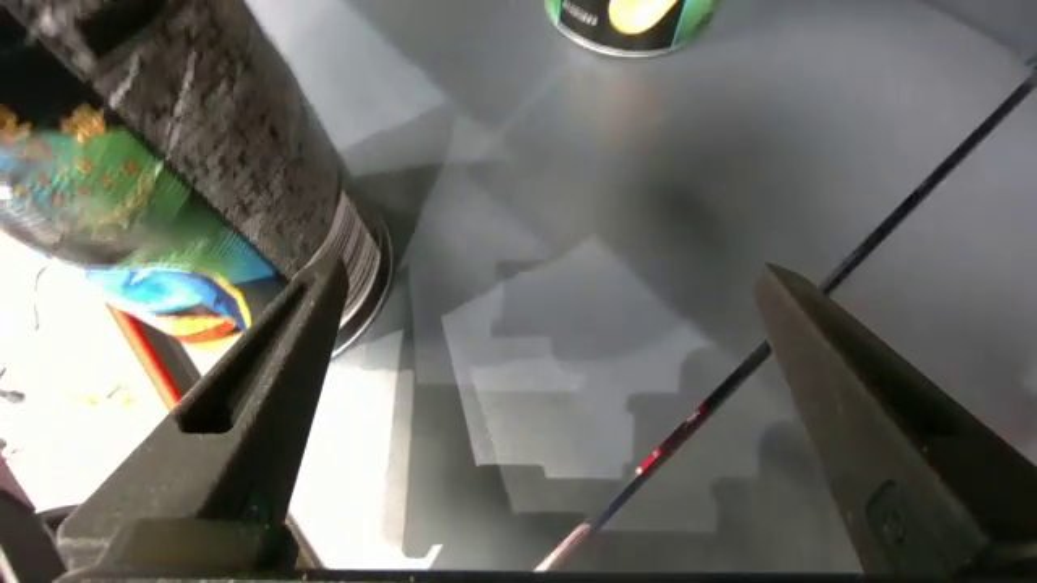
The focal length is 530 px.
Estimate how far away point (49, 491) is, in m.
0.157
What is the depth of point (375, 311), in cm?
17.0
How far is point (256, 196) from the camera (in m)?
0.099
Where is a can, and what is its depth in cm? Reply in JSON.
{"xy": [621, 26], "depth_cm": 19.8}
